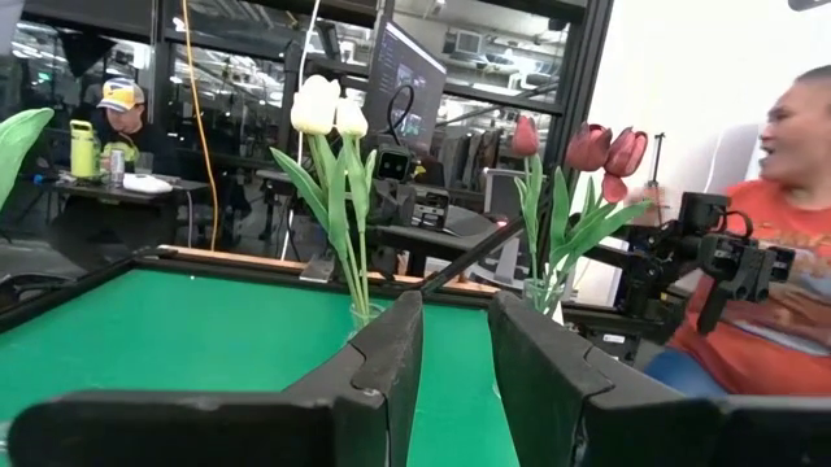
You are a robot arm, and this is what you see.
[request] In a left-right mirrored copy of the photo, which side of the monitor at (405,65) is the broad leaf at (21,127) on, right or left?
[reply] Right
[request] If the cream flower at (316,99)'s image x-coordinate (increasing rightward) were mistakenly reported using the broad leaf at (21,127)'s, would the value be too small or too large?
[reply] Too small
